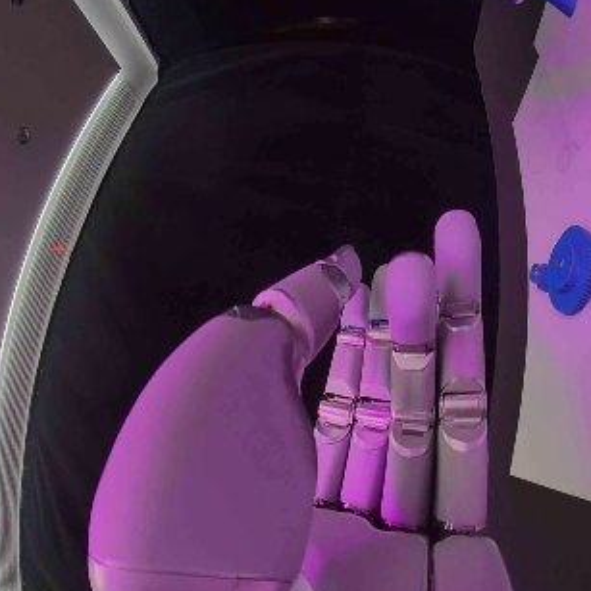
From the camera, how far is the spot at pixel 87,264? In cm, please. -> ~98.3 centimetres
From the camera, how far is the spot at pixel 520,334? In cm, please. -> ~23.0 centimetres
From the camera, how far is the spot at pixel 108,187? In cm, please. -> ~111.3 centimetres
